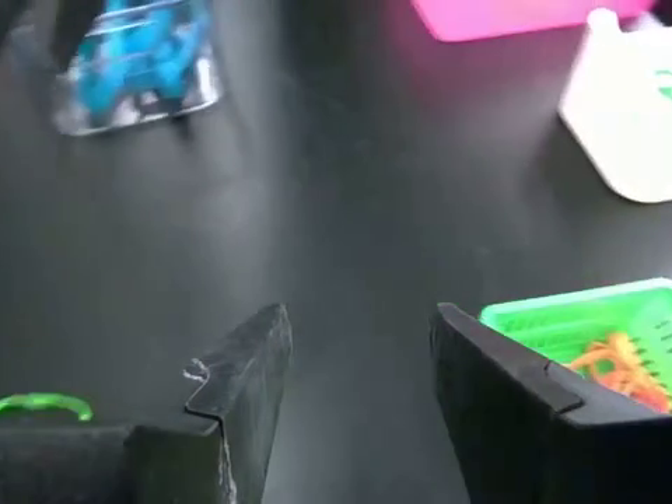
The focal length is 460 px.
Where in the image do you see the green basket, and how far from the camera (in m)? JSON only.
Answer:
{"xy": [601, 332], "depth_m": 0.269}

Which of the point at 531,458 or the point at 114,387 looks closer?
the point at 531,458

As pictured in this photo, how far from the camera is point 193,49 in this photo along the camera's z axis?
17.11 inches

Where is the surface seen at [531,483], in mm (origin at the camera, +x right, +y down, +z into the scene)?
(28, 34, 67)

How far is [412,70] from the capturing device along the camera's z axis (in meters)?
0.435

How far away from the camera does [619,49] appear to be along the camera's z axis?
0.320 metres

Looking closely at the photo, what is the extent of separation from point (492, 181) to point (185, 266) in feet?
0.801

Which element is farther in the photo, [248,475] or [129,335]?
[129,335]

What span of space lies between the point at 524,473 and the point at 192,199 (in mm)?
324

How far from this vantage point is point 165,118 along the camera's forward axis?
0.398 meters

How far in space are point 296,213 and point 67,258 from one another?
169mm

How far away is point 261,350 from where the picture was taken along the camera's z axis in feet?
0.256

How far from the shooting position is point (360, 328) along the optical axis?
0.974 ft

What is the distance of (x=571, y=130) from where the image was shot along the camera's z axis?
1.290ft

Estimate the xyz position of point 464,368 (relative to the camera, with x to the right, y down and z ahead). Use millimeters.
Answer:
(24, 22, 87)

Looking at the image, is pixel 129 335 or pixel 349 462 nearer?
pixel 349 462

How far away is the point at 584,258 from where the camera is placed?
0.327m

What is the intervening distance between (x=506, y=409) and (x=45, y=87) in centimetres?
50.0
